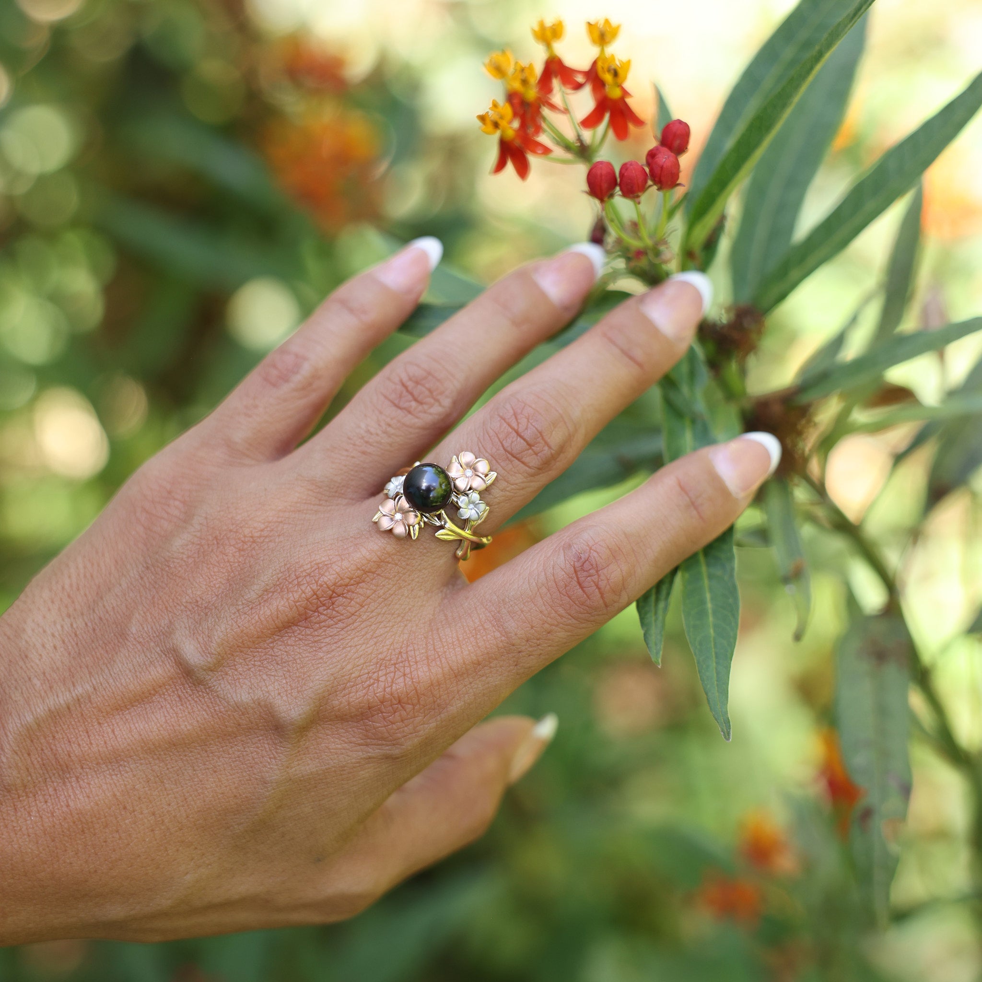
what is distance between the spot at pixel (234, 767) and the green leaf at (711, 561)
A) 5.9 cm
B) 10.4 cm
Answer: B
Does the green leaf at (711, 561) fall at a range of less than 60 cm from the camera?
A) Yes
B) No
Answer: A
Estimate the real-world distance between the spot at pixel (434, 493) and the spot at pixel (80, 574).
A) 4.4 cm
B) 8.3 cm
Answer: B
